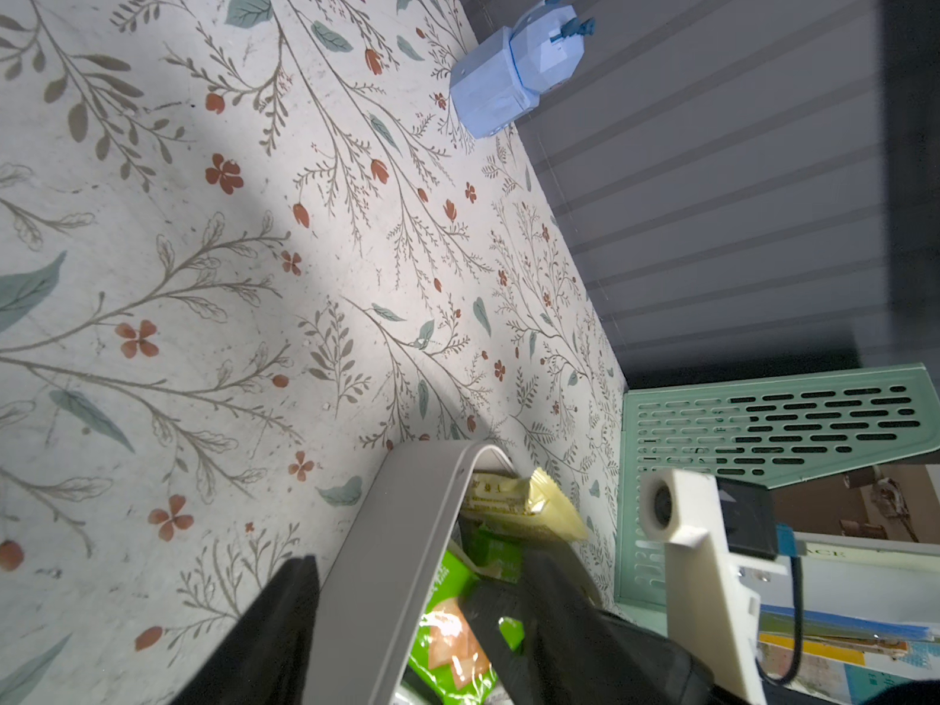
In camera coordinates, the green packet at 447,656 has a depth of 17.9 cm.
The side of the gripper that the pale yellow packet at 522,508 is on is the right.
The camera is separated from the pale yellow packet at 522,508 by 20.2 cm.
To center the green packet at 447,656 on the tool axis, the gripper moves 1.6 cm right and 10.8 cm down.
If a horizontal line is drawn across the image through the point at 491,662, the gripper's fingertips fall above it.
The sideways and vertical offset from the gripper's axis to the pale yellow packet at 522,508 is 5.6 cm right and 7.1 cm down.
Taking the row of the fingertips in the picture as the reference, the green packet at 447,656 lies below it.
